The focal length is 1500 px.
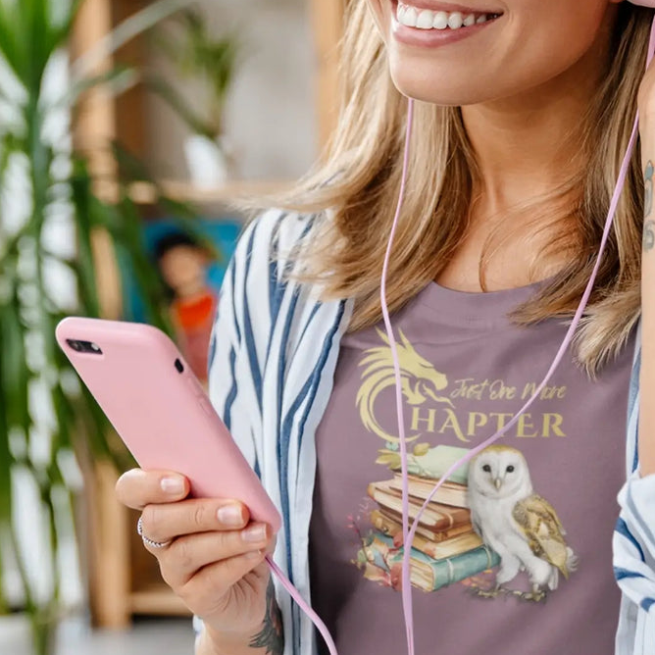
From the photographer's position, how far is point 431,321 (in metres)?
1.25

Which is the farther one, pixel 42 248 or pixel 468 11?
pixel 42 248

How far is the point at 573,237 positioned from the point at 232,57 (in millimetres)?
3100

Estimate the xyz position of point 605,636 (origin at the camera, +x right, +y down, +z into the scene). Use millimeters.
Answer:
(211, 234, 1148)

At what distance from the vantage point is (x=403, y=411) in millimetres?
1210

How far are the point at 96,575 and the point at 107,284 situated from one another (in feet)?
2.72

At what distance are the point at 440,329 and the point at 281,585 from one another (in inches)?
9.8

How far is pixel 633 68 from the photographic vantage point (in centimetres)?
122

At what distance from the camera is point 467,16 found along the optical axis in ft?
3.66

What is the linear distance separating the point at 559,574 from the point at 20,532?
331cm

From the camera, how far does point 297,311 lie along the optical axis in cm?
132

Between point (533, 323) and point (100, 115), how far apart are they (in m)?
3.09

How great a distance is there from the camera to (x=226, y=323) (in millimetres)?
1352

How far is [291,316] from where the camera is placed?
1.32 metres

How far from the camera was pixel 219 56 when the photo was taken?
411 centimetres

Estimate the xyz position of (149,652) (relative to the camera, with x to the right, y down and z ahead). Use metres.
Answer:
(-0.47, 0.86, 4.07)

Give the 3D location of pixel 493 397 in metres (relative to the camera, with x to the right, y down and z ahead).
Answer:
(0.13, 0.05, 1.17)

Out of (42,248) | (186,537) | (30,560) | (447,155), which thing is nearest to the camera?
(186,537)

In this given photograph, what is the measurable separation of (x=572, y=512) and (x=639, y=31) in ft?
1.33

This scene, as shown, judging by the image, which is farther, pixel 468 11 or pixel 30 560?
pixel 30 560

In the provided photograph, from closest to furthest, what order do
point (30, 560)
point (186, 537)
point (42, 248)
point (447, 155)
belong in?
1. point (186, 537)
2. point (447, 155)
3. point (42, 248)
4. point (30, 560)

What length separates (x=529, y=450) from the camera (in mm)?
1147

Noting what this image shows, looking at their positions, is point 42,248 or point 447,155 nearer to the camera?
point 447,155
